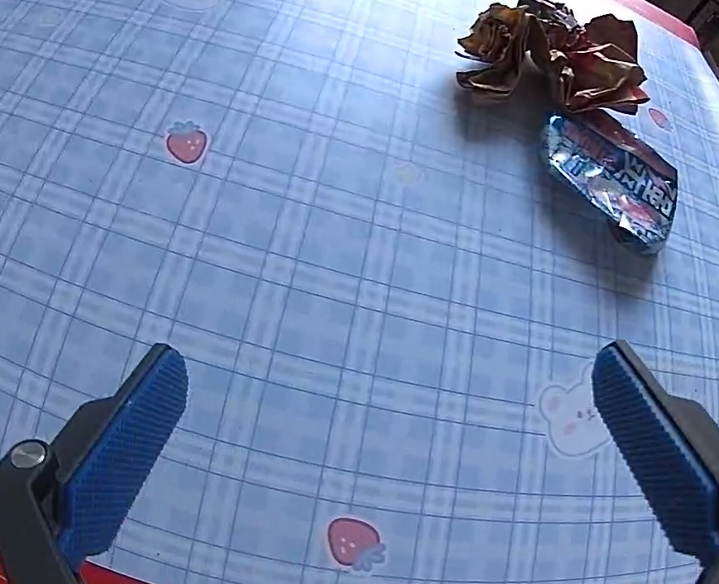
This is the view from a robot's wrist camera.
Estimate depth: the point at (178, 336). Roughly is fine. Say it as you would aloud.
Two hundred forty-four millimetres
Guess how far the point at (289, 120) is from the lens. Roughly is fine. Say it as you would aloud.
Three hundred five millimetres
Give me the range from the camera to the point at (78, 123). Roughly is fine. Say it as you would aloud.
Two hundred sixty-eight millimetres
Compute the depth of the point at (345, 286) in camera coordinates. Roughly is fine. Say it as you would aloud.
Two hundred seventy-five millimetres
